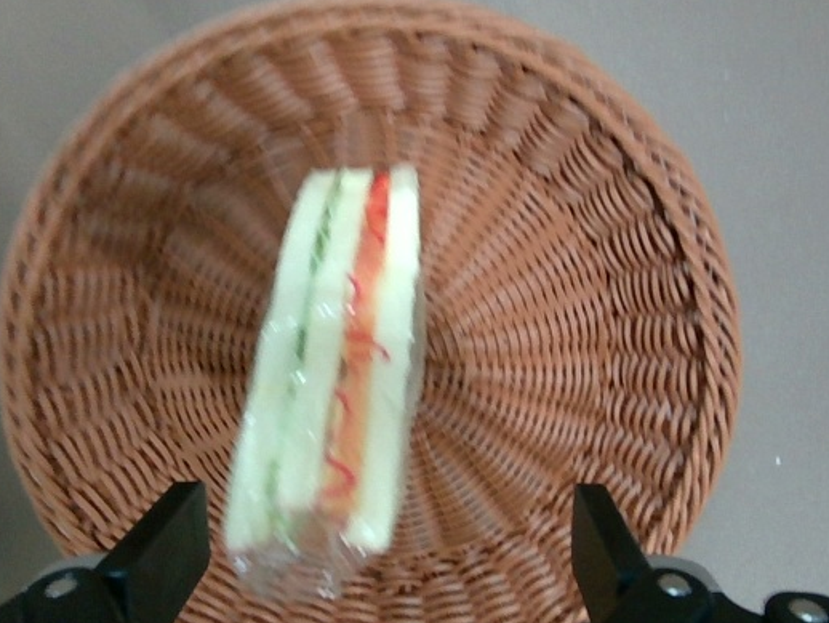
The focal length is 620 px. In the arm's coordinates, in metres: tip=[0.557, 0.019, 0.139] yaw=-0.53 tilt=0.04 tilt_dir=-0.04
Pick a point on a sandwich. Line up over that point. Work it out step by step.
Sandwich: at (333, 381)
Going straight down, the gripper lands at: (397, 451)
Offset right in the image ≈ -0.021 m
Offset up in the image ≈ 0.019 m
Image right, in the arm's axes = (cos(yaw), sin(yaw)) = (cos(-0.53), sin(-0.53)) = (0.863, -0.506)
Image up, in the arm's axes = (-sin(yaw), cos(yaw)) = (0.506, 0.863)
Move = offset right · image right + offset up · image up = -0.021 · (0.863, -0.506) + 0.019 · (0.506, 0.863) = (-0.009, 0.027) m
Goal = tip + move = (0.557, 0.019) + (-0.009, 0.027) = (0.548, 0.046) m
Length of the move = √((-0.009)² + 0.027²) = 0.028 m
Lined up already (within 0.02 m)? 0.028 ≥ 0.02, so no
